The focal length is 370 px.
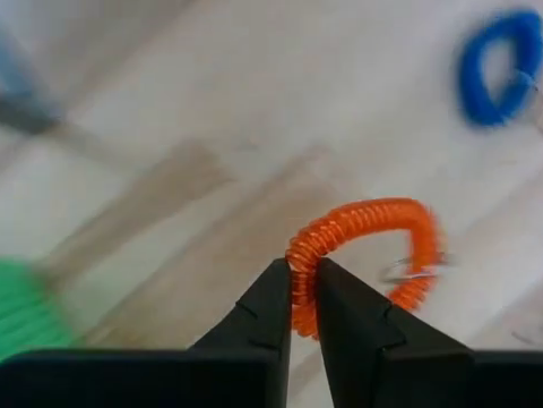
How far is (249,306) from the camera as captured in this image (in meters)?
0.07

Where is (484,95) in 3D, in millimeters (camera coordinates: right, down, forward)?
(108, -55, 184)

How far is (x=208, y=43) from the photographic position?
190 millimetres

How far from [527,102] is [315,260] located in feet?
0.53

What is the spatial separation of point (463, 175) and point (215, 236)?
133 mm

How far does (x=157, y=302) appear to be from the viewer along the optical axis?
0.19 m

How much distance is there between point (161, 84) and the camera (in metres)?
0.19

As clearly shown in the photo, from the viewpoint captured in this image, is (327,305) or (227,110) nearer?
(327,305)

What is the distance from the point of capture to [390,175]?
0.627 feet

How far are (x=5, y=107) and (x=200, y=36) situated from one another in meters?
0.11

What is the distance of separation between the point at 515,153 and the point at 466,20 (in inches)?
2.88

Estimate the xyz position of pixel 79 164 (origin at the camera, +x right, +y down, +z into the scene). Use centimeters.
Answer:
(-10.1, -2.1, 19.2)

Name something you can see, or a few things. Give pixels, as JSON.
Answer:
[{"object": "red coiled band", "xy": [363, 261]}]

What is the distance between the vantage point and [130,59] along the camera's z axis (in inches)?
7.50

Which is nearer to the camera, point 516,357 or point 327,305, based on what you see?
point 516,357

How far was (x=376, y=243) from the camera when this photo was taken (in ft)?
0.63

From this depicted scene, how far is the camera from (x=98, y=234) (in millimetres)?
193

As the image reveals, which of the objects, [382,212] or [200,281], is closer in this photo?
[382,212]
